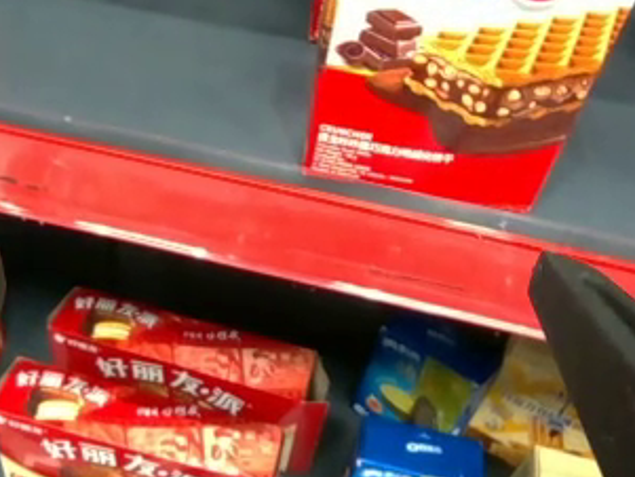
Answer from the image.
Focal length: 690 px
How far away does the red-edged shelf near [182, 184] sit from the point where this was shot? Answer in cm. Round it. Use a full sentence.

From the viewpoint of this photo, the red-edged shelf near [182, 184] is 29 centimetres away.

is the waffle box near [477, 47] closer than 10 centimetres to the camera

no

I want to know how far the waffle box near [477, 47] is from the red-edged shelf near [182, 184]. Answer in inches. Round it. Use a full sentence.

Going straight from the waffle box near [477, 47] to the red-edged shelf near [182, 184] covers 5 inches.

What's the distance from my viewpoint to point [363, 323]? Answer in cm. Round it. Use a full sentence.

Point [363, 323] lies at roughly 79 centimetres from the camera.

